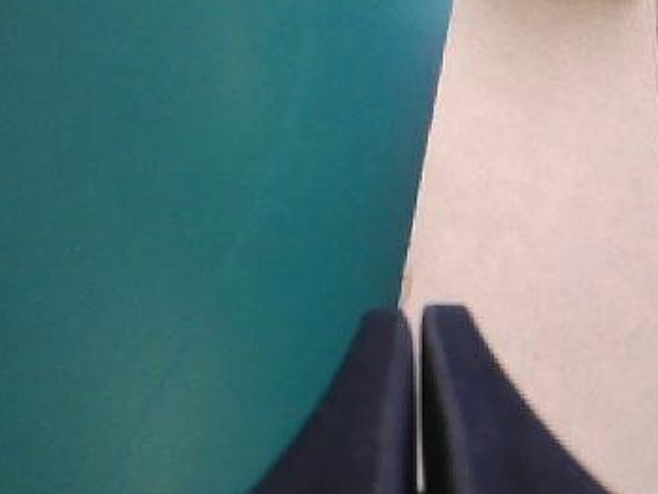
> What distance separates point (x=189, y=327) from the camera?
about 0.362m
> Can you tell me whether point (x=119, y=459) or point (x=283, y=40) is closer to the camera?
point (x=119, y=459)
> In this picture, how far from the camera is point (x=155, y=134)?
about 0.444m
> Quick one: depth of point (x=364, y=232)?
about 0.377m
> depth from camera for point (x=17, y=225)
about 0.417m
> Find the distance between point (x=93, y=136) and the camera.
about 0.451m
